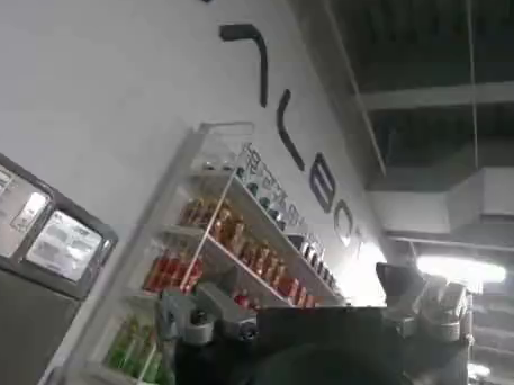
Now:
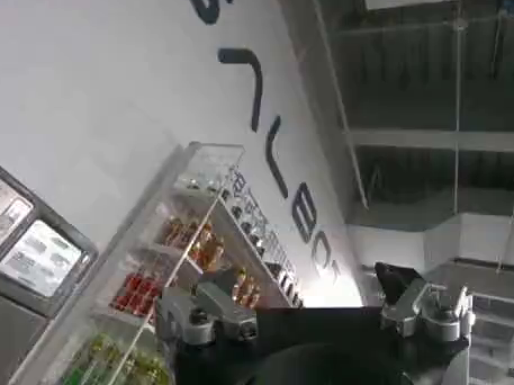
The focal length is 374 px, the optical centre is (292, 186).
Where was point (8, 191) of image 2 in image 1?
[25, 186]
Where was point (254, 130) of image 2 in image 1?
[263, 105]
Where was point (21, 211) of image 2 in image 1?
[40, 203]
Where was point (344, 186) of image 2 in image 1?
[361, 152]
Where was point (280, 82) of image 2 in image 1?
[285, 54]
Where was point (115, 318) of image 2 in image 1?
[147, 299]
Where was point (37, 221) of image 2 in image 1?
[56, 211]
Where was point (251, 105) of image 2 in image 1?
[258, 80]
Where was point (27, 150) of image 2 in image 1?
[45, 147]
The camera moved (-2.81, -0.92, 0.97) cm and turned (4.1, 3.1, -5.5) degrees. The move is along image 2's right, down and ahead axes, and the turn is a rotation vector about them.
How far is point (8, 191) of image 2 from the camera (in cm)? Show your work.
Match in image 1: (25, 186)
Lens distortion: small
With the camera's turn undone = (25, 186) rotated by (-4.1, -3.1, 5.5) degrees = (-7, 186)
Disparity in x = -7 - 8 = -15 px
Pixels from centre = -7 - 292 = -299 px
Depth = (focal length * move right - pixels from centre * move ahead) / disparity = (374 * (-2.81) - (-299) * 0.97) / (-15) = (-1050.94 - (-290.03)) / (-15) = -760.91 / (-15) = 50.7 cm
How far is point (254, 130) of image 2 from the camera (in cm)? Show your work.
Match in image 1: (263, 105)
Lens distortion: small
With the camera's turn undone = (263, 105) rotated by (-4.1, -3.1, 5.5) degrees = (250, 129)
Disparity in x = 250 - 254 = -4 px, too small to triangulate
Estimated depth ≈ 278.2 cm
